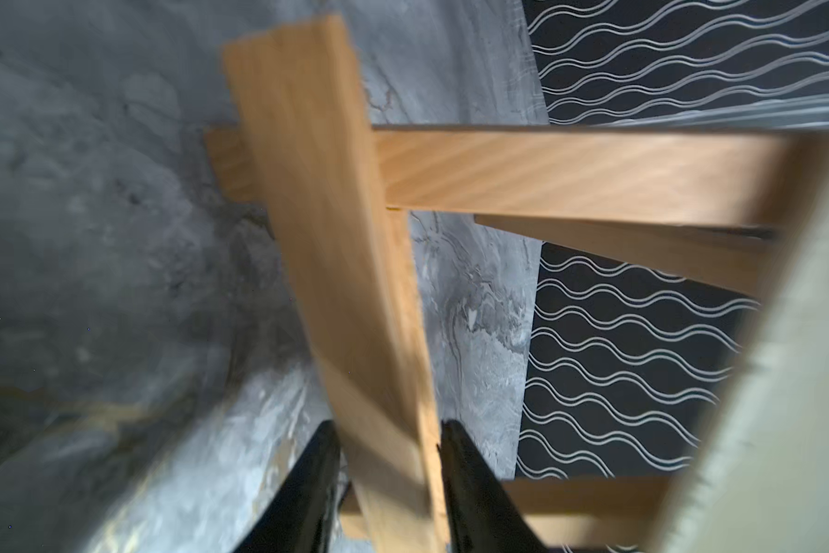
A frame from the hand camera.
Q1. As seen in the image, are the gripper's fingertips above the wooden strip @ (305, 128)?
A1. No

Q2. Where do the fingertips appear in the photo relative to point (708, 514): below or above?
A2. Above

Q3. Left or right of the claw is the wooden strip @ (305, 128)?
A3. Left!

